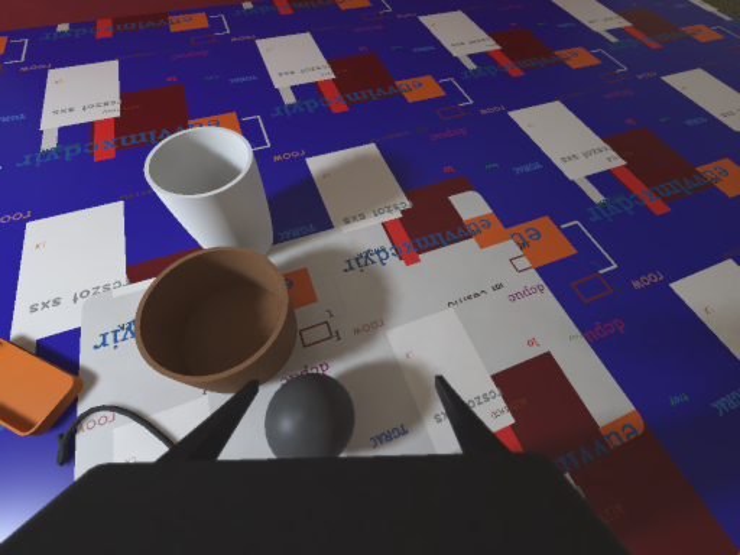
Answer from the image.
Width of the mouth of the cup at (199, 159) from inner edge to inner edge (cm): 9
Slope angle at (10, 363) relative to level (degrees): 0
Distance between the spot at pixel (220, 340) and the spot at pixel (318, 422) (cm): 15
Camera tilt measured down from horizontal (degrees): 61
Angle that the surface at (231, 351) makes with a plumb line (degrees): 90
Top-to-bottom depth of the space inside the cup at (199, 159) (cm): 12
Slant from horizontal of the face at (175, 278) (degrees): 88
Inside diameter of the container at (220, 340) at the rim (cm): 12
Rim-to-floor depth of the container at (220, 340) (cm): 7
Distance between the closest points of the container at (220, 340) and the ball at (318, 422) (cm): 2
